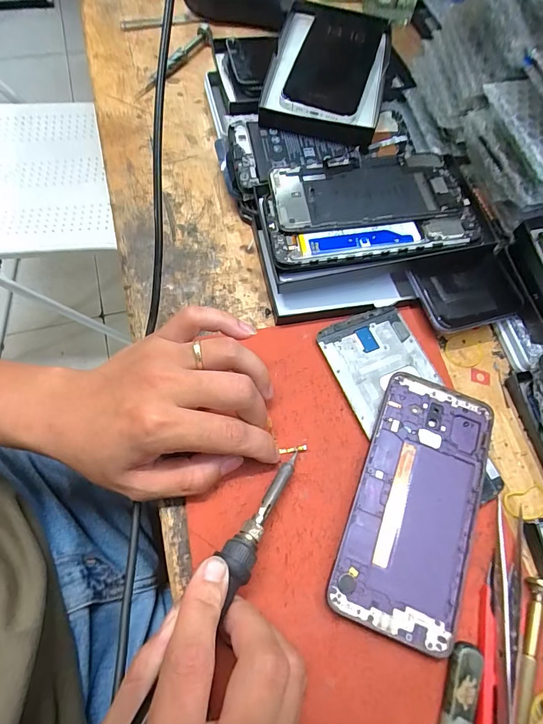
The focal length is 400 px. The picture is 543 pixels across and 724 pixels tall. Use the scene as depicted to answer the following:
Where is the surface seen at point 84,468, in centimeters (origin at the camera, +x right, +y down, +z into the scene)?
(-11.2, 6.4, 23.9)

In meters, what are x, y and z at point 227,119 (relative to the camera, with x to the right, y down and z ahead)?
(-0.039, -0.214, 0.351)

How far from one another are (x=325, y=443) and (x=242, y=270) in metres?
0.156

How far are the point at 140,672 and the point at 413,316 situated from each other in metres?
0.283

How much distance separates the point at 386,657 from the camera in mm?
225

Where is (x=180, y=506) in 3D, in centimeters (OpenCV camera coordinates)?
(-5.8, 9.2, 25.4)

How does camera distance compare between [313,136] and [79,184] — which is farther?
[79,184]

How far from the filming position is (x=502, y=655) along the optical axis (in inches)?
8.61

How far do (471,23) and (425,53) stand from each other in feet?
0.175

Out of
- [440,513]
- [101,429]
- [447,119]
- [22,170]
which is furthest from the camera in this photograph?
[22,170]

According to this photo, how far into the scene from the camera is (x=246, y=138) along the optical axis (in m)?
0.347

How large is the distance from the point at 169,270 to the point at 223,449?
0.549 ft

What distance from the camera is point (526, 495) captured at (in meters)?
0.271

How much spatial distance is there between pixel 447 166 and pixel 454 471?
0.238 m

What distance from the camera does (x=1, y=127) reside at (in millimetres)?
750

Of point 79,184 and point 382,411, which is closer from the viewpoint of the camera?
point 382,411

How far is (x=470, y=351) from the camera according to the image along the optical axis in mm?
313

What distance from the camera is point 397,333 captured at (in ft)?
0.990

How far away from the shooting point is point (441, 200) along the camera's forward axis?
30.0cm

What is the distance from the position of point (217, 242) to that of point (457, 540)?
28.1cm

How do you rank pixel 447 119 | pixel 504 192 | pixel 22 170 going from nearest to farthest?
1. pixel 504 192
2. pixel 447 119
3. pixel 22 170

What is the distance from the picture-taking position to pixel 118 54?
1.374ft
